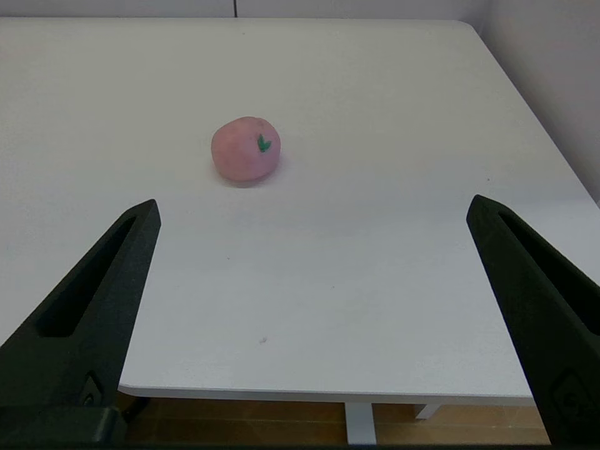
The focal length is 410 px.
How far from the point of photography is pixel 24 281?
0.839ft

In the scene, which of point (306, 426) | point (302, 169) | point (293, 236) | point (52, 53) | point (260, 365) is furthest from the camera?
point (306, 426)

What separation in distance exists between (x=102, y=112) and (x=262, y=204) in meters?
0.22

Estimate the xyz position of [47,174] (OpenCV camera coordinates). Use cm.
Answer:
(-22.6, -4.6, 33.1)

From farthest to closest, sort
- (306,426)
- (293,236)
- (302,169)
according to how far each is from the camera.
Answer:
1. (306,426)
2. (302,169)
3. (293,236)

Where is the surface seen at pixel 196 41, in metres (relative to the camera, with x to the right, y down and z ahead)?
(-0.145, -0.260, 0.556)

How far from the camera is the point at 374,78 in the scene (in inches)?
21.30

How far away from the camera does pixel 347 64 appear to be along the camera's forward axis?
562 mm

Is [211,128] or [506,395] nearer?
[506,395]

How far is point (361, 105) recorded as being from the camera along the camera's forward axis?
486 millimetres

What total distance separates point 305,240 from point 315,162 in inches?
4.05

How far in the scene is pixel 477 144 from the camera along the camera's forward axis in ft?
1.52

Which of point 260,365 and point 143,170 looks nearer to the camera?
point 260,365

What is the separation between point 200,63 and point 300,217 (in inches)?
11.57

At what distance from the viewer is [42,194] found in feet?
1.03

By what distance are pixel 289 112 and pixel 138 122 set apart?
0.539 feet

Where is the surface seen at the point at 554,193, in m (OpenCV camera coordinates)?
(0.248, -0.031, 0.421)

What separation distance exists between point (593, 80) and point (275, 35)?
0.39 metres

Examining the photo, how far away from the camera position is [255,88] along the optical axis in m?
0.48

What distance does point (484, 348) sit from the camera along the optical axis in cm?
28.3

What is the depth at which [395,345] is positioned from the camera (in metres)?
0.27

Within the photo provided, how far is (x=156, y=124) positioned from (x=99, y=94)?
0.10 metres
